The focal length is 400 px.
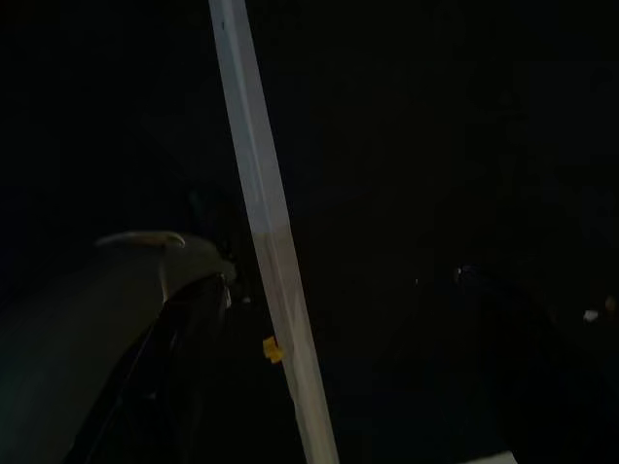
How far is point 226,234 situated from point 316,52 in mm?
316

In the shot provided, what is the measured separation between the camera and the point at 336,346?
702mm

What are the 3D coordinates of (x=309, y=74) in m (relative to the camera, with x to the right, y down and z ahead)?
(0.001, -0.245, 0.602)

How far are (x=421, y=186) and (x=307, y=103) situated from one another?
23.8cm

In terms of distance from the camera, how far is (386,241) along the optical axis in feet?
2.208

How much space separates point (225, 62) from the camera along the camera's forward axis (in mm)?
591

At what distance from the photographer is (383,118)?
632mm

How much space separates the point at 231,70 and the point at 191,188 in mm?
195

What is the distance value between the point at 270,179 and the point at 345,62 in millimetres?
218

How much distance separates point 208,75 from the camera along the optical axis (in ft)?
1.983

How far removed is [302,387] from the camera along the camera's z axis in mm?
695

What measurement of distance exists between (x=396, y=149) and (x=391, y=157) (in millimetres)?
15

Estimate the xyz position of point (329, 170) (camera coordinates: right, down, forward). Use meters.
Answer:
(0.033, -0.100, 0.636)

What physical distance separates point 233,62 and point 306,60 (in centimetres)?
11.1

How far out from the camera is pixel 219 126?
2.057ft

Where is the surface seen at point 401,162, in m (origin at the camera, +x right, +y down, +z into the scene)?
(0.154, -0.116, 0.651)

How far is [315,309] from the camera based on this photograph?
67.9 cm

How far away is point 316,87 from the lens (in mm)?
607
